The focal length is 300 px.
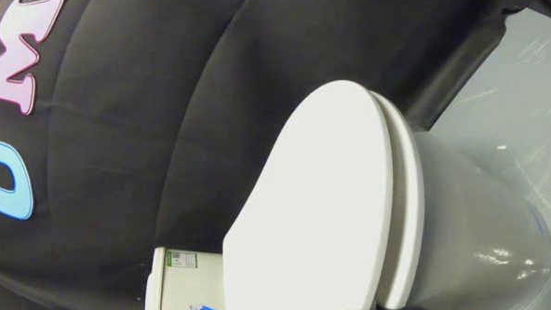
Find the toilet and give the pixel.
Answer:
(485, 237)

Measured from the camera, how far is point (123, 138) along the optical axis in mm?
703

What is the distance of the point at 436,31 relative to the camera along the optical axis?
2.007 feet

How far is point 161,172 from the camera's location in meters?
0.769

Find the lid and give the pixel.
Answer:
(317, 228)

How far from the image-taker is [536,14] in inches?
16.46

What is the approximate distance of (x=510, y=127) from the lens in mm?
442

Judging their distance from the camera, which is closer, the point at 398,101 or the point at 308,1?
the point at 308,1

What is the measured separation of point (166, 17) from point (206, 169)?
1.451 ft

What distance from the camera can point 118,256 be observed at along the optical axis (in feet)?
2.961

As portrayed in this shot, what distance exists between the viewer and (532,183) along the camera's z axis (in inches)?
14.38

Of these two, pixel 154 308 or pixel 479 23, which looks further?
pixel 479 23

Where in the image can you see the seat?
[409, 200]

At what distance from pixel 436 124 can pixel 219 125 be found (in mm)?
514

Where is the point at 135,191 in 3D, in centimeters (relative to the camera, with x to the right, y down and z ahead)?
(-39.8, 9.3, 78.7)

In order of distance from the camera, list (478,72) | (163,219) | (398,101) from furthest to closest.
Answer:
(163,219) > (398,101) > (478,72)

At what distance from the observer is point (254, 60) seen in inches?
25.31

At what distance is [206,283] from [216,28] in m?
0.587

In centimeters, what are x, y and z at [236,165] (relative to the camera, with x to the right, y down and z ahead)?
(-10.0, 2.7, 78.3)

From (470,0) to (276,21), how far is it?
0.468 m
